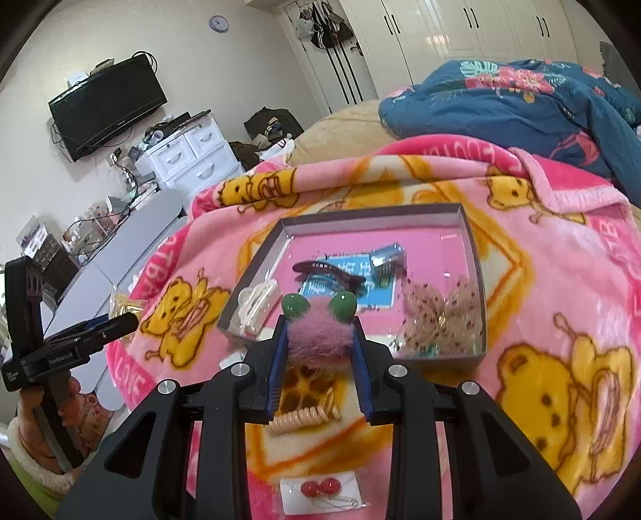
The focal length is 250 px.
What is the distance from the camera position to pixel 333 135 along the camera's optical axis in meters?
0.918

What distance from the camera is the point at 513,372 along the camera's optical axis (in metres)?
0.162

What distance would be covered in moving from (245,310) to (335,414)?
0.577 feet

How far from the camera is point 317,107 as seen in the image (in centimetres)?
295.1

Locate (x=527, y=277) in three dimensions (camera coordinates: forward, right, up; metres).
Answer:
(0.216, 0.252, -0.017)

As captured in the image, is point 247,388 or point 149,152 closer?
point 247,388

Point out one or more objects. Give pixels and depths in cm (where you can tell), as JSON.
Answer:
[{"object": "box", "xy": [477, 280], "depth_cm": 22.4}, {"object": "pink fluffy hair tie", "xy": [319, 334]}]

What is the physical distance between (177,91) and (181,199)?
40.39 inches

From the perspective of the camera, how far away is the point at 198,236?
0.504m

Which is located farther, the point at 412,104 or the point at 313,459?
the point at 412,104

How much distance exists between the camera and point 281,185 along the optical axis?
50.1cm

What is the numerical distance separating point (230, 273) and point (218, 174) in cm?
127.1

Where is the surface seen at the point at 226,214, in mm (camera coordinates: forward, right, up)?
(529, -210, 111)

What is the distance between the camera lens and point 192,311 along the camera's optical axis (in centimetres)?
38.6

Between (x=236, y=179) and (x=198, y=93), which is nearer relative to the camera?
(x=236, y=179)

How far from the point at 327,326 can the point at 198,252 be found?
1.593 ft

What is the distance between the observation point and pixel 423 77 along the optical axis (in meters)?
1.729

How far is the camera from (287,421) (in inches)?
7.71
